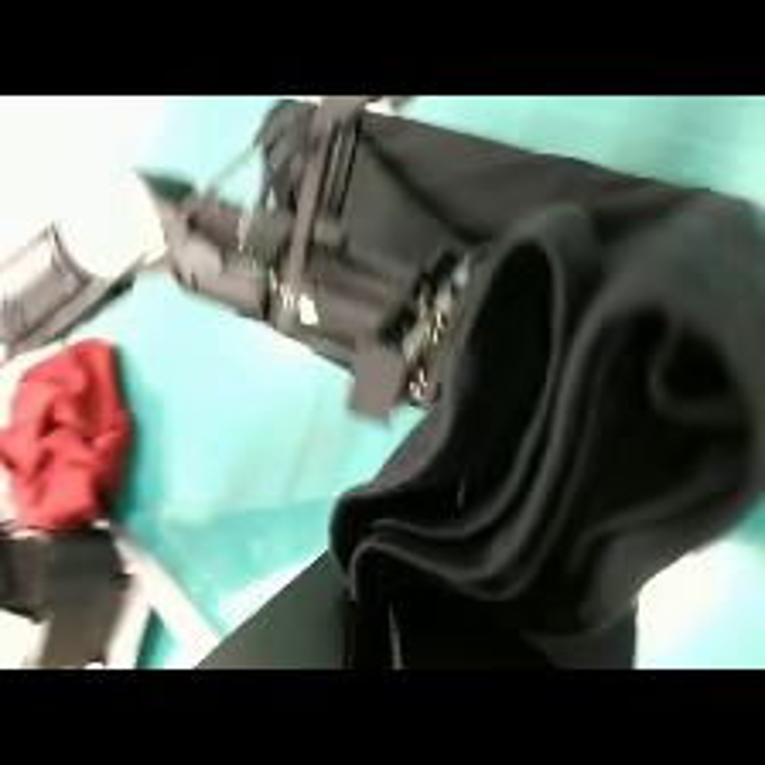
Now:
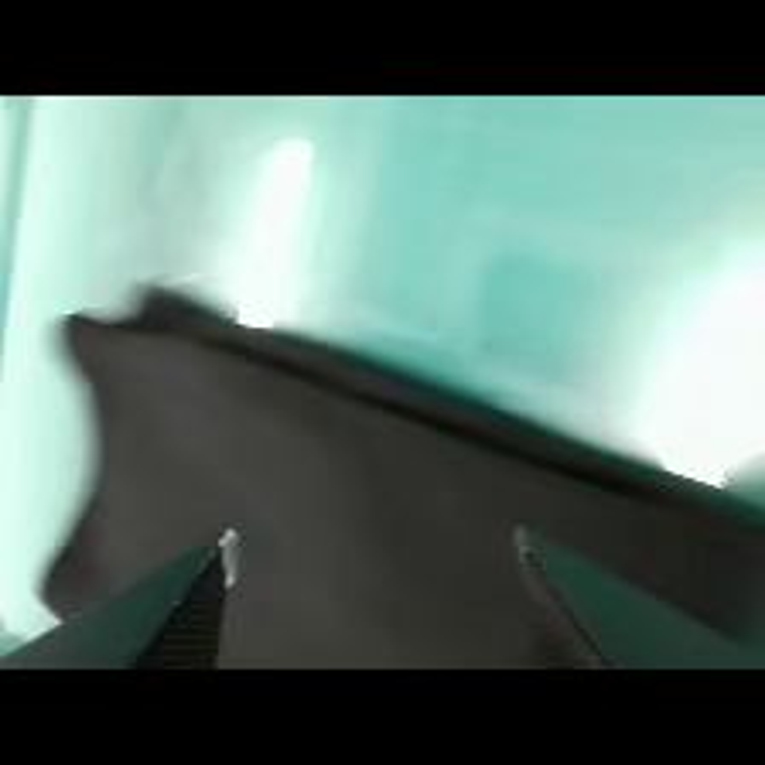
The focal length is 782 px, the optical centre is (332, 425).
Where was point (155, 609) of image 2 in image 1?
on the gripper
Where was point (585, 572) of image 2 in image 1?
on the gripper
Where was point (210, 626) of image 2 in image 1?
on the gripper
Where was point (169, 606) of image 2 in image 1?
on the gripper
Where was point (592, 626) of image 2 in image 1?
on the gripper
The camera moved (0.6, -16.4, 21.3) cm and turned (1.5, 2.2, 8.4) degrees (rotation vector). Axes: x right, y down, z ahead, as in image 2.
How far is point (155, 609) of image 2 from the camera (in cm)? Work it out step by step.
In image 1: it moves with the camera, so can't triangulate
Estimated depth ≈ 12.7 cm
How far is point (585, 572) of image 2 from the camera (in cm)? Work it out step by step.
In image 1: it moves with the camera, so can't triangulate
Estimated depth ≈ 13.8 cm
